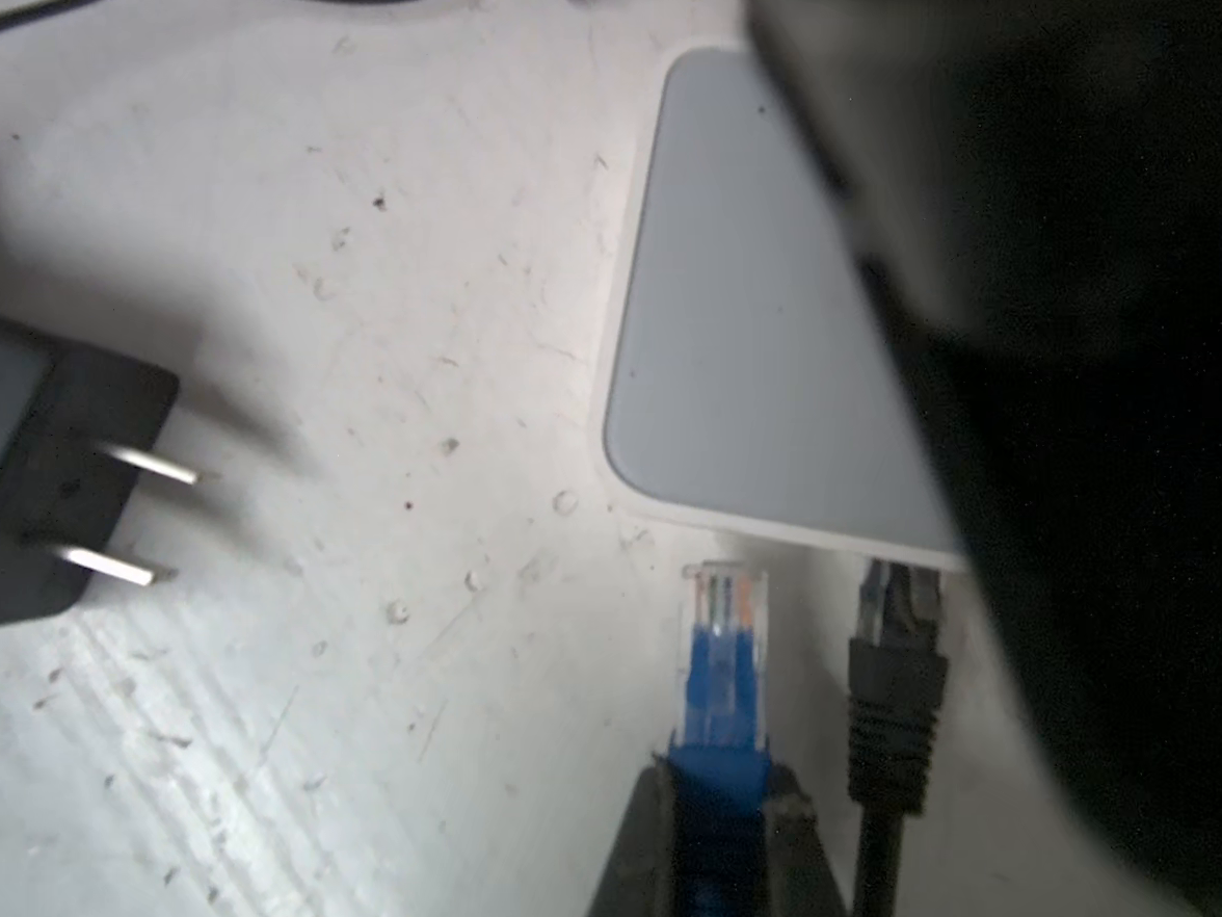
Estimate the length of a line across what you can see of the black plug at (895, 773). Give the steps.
Actual size ≈ 1.2 cm
Edge pixels: (848, 773), (928, 773)
Size in the image = 928 − 848 = 80 px
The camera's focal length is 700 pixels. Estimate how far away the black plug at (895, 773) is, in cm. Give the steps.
Depth = focal length × actual size ÷ size in the image = 700 × 1.2 ÷ 80 = 10.5 cm
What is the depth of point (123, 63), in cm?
11.2
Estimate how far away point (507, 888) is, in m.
0.105
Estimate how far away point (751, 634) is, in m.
0.093
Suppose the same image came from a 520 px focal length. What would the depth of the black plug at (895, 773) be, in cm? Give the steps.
Depth = focal length × actual size ÷ size in the image = 520 × 1.2 ÷ 80 = 7.8 cm
